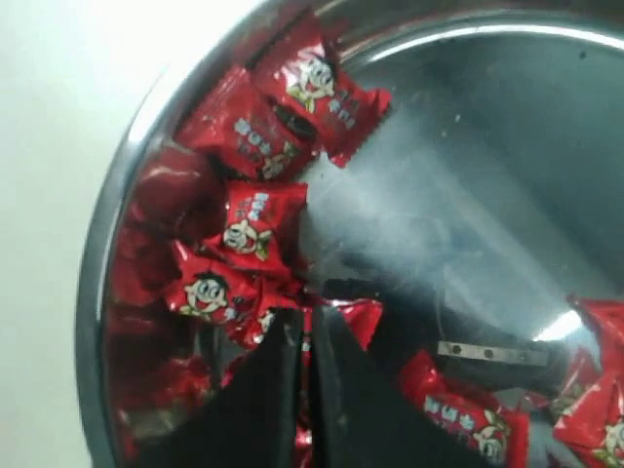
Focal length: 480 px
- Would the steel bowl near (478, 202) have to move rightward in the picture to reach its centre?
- no
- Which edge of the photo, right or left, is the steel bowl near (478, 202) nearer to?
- right
